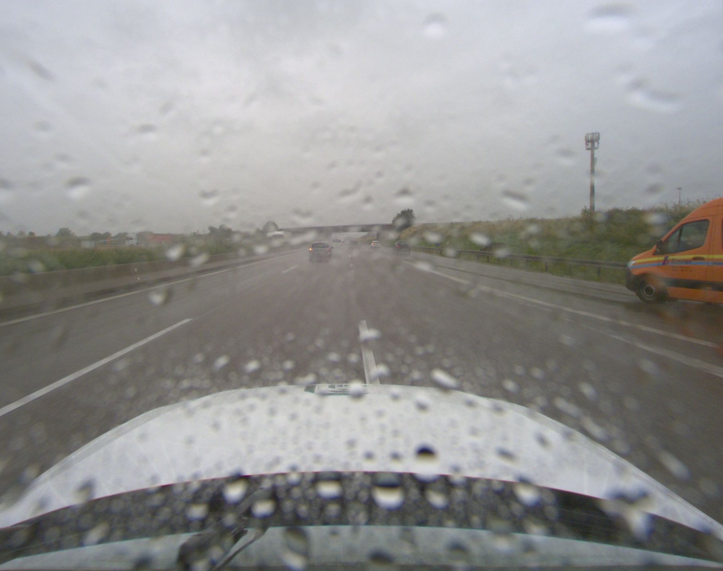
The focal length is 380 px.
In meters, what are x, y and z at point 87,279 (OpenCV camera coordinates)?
(-8.62, -0.17, 11.38)

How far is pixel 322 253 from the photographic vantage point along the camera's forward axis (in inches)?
1057

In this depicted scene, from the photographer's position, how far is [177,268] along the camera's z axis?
17742mm

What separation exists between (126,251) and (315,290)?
870cm

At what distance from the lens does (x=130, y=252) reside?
14.5 metres

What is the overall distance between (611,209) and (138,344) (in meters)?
29.2

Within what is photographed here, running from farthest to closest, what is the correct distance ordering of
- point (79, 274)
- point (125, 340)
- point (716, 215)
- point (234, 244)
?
1. point (234, 244)
2. point (79, 274)
3. point (716, 215)
4. point (125, 340)

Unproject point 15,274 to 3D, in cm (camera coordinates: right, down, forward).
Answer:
(-866, -26, 887)

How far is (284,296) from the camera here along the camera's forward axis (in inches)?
411

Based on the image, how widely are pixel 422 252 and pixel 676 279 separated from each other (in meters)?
34.6

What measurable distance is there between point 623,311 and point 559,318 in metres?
2.21

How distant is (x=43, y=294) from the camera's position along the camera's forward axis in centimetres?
946

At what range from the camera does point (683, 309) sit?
932 cm

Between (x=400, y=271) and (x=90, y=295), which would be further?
(x=400, y=271)

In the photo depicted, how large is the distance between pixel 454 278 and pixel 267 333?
33.4 feet

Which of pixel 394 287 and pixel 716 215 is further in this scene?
pixel 394 287

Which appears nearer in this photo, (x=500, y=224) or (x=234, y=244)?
(x=234, y=244)

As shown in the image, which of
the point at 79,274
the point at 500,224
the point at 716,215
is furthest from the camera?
the point at 500,224

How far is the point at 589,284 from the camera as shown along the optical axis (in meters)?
14.4

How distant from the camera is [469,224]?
5412 cm

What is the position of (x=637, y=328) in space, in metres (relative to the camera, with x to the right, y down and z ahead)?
(4.51, 0.66, 6.84)

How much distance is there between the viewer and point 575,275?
60.3 ft

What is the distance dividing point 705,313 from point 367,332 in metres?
7.65
